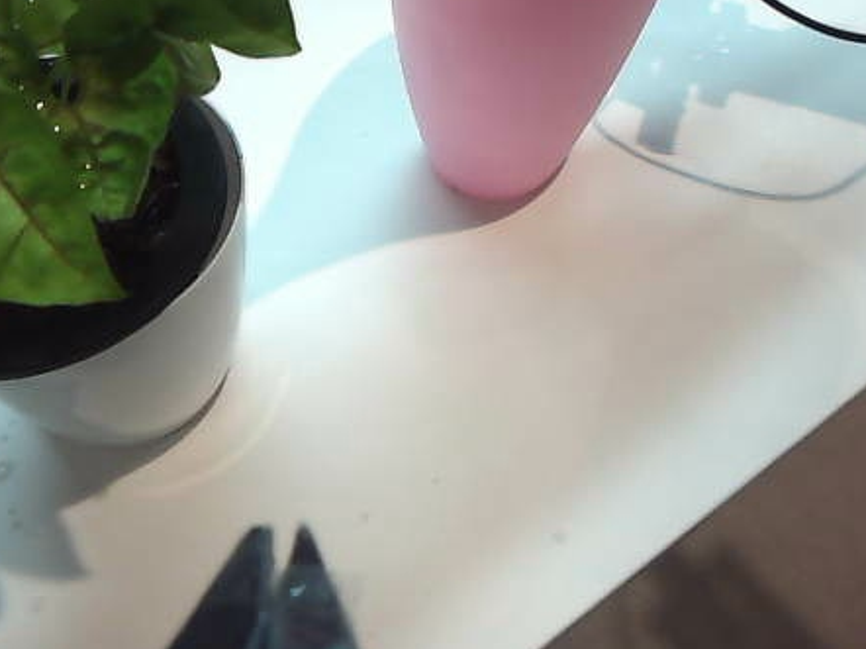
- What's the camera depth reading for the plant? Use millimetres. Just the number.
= 214
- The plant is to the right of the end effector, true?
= No.
